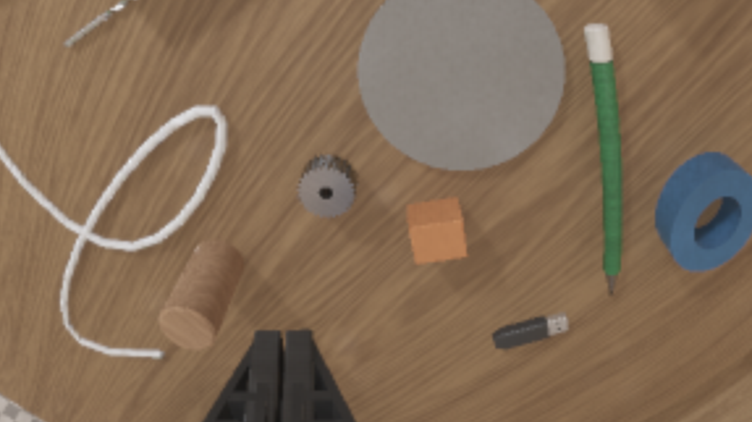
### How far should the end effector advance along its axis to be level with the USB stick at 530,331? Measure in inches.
3 in from the fingertips.

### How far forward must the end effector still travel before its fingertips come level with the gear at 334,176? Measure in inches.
Close to 3 in.

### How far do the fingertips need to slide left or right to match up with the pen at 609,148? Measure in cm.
From here, 14 cm right.

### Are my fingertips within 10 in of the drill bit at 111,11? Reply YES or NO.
YES

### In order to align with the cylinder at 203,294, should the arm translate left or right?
I'm going with left.

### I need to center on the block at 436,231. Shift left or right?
Looks like right.

